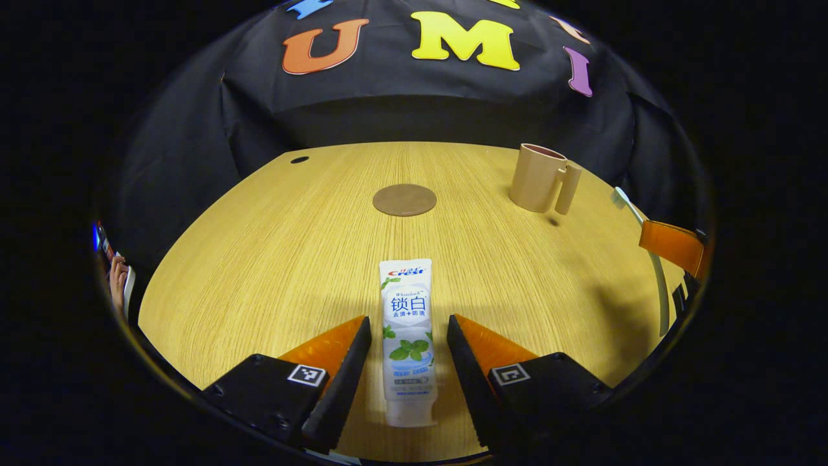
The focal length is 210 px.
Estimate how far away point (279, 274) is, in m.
0.178
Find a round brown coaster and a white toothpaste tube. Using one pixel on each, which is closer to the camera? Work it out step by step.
Round brown coaster: at (404, 199), depth ~ 29.2 cm
White toothpaste tube: at (407, 336), depth ~ 13.0 cm
Depths: 13.0 < 29.2
Closer: white toothpaste tube
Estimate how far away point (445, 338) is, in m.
0.140
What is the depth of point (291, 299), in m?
0.158
